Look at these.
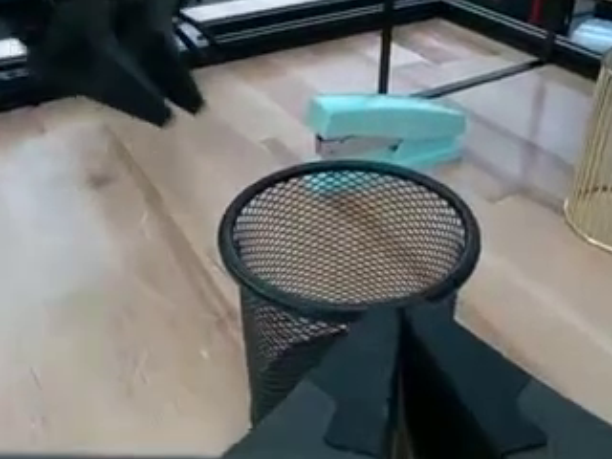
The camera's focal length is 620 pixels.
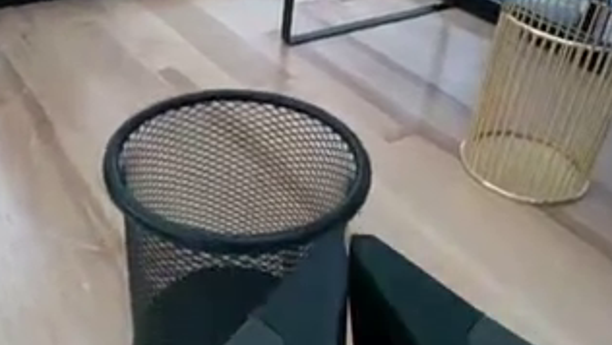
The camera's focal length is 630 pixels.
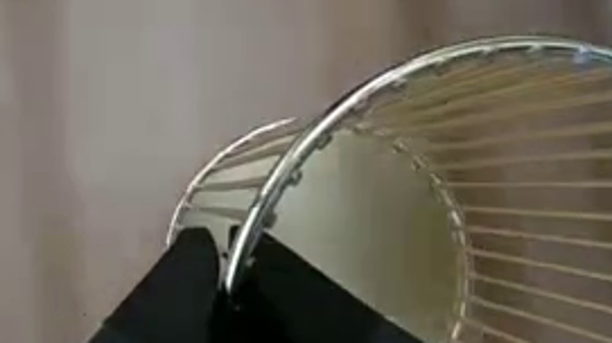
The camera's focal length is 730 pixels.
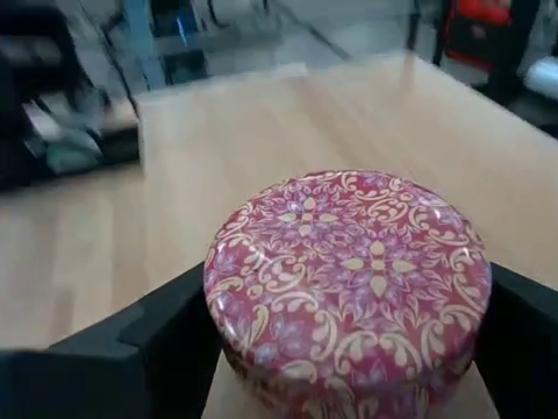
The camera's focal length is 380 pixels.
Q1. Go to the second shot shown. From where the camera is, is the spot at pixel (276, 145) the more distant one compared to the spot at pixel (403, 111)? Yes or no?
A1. no

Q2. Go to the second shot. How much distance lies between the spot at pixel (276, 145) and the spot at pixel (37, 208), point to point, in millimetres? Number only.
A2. 155

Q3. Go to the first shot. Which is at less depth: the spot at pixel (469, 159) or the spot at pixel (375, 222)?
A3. spot at pixel (375, 222)

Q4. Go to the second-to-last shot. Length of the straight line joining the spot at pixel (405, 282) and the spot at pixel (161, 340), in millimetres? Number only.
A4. 131

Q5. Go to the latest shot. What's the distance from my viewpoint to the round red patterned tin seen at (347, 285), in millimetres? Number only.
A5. 84

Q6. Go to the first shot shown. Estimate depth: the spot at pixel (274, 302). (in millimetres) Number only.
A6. 191

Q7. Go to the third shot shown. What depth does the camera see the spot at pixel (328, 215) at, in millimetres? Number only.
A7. 190

